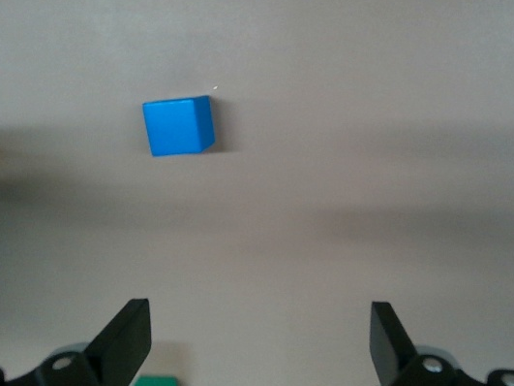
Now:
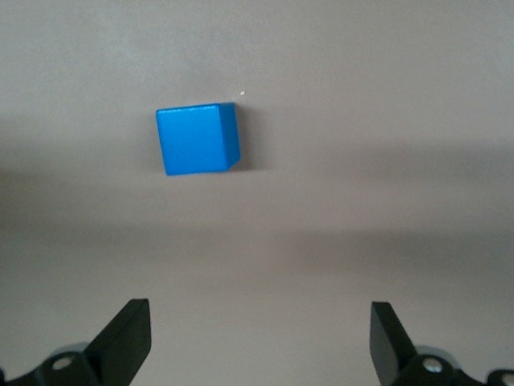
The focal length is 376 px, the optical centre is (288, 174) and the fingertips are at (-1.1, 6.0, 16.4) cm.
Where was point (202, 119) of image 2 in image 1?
[180, 111]
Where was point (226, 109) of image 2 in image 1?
[201, 101]
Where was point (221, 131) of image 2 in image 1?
[196, 120]
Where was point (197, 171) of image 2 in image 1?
[178, 152]
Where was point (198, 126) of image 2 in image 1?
[177, 116]
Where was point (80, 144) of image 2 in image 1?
[79, 131]
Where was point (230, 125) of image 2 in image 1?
[205, 115]
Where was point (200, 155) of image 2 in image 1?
[179, 140]
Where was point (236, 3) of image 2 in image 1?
[209, 12]
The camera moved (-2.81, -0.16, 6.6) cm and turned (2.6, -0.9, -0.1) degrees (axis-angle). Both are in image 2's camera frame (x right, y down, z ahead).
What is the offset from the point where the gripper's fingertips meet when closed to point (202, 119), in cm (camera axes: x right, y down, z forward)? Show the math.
Match in image 1: (180, 111)
Lens distortion: small
Corrected for the turn = (180, 111) rotated by (-2.6, 0.9, 0.1) degrees = (187, 128)
Parallax in x = 187 − 202 = -15 px
Pixels from centre = 187 − 288 = -101 px
Depth = (focal length × move right − pixels from centre × move ahead) ÷ parallax = (376 × (-2.81) − (-101) × 6.6) ÷ (-15) = (-1056.56 − (-666.6)) ÷ (-15) = -389.96 ÷ (-15) = 26.0 cm
Right of the camera = (x − centre x) × depth ÷ focal length = (202 − 288) × 26.0 ÷ 376 = -5.9 cm
Down from the camera = (y − centre y) × depth ÷ focal length = (119 − 174) × 26.0 ÷ 376 = -3.8 cm
Offset = (right, down, depth) − fingertips = (-5.9, -3.8, 26.0) − (-1.1, 6.0, 16.4) = (-4.8, -9.8, 9.6) cm
Between the fingers? no
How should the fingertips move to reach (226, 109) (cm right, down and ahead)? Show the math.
Match in image 1: (201, 101)
Lens distortion: small
Corrected for the turn = (201, 101) rotated by (-2.6, 0.9, 0.1) degrees = (208, 119)
Parallax in x = 208 − 226 = -18 px
Pixels from centre = 208 − 288 = -80 px
Depth = (focal length × move right − pixels from centre × move ahead) ÷ parallax = (376 × (-2.81) − (-80) × 6.6) ÷ (-18) = (-1056.56 − (-528)) ÷ (-18) = -528.56 ÷ (-18) = 29.4 cm
Right of the camera = (x − centre x) × depth ÷ focal length = (226 − 288) × 29.4 ÷ 376 = -4.8 cm
Down from the camera = (y − centre y) × depth ÷ focal length = (109 − 174) × 29.4 ÷ 376 = -5.1 cm
Offset = (right, down, depth) − fingertips = (-4.8, -5.1, 29.4) − (-1.1, 6.0, 16.4) = (-3.7, -11.1, 13.0) cm
Between the fingers? no
